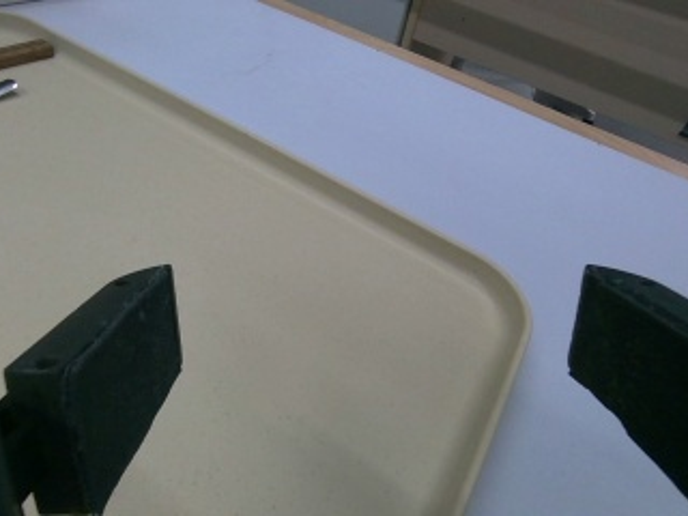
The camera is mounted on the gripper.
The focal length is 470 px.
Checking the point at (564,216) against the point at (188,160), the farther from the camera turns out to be the point at (564,216).
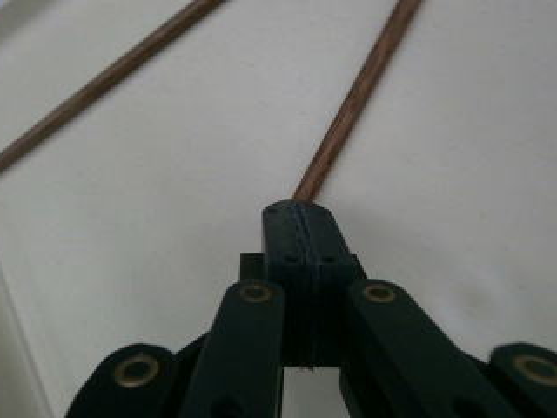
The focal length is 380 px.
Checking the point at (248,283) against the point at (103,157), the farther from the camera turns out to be the point at (103,157).
